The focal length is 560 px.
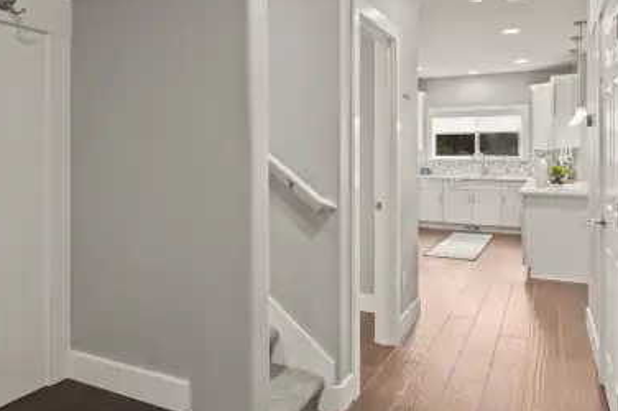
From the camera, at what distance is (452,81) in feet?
33.3

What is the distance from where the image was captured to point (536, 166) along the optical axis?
791 cm

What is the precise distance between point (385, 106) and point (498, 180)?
600cm

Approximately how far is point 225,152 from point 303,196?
1200mm

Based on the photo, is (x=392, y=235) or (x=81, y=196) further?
(x=392, y=235)

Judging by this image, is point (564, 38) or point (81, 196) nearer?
point (81, 196)

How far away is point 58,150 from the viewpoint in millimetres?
1880

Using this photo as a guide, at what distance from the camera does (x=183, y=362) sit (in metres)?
1.73

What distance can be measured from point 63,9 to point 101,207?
71cm

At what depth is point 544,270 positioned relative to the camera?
5.95 metres

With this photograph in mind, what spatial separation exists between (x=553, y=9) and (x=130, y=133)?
5226mm

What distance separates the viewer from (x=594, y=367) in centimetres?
357

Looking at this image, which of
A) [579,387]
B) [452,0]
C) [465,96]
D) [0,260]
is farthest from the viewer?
[465,96]

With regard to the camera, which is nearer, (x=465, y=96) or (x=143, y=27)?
(x=143, y=27)

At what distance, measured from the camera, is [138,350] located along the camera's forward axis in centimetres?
180

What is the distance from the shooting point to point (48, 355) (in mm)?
1882

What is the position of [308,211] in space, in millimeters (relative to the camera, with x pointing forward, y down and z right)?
(2866, 28, -14)

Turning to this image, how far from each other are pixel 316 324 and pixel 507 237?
263 inches

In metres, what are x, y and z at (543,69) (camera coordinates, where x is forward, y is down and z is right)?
(9.52, -2.21, 3.75)

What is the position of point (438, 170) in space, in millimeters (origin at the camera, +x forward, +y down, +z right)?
(10253, -635, 2251)

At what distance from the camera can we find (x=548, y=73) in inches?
376

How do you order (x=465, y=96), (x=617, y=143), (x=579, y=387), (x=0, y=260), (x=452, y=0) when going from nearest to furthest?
(x=0, y=260) < (x=617, y=143) < (x=579, y=387) < (x=452, y=0) < (x=465, y=96)

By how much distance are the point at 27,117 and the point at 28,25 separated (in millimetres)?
302
